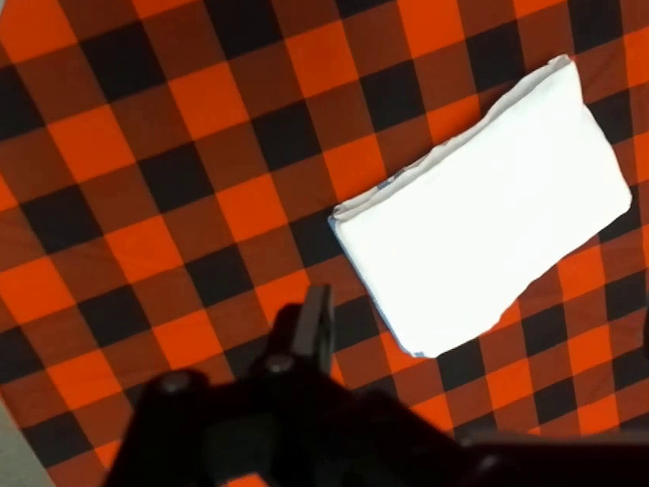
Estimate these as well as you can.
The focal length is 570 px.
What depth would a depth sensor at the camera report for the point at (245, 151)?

About 40.2 centimeters.

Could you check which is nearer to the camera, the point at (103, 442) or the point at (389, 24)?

The point at (389, 24).

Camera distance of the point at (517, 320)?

About 48.4 centimeters.

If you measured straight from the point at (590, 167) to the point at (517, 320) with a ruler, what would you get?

About 14.4 centimeters.

